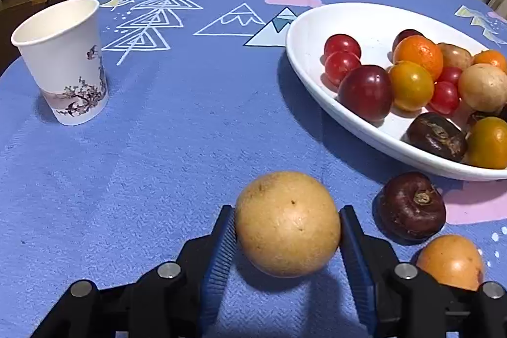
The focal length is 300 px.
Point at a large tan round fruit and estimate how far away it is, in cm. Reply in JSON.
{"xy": [286, 220], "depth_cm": 10.3}
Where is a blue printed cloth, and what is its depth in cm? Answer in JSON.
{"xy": [39, 205], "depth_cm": 14.2}
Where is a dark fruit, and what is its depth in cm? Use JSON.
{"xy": [411, 209], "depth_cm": 14.9}
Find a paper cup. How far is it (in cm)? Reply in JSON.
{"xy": [58, 43], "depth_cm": 14.5}
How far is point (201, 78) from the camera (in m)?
0.246
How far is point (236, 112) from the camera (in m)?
0.220
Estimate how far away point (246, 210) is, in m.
0.110
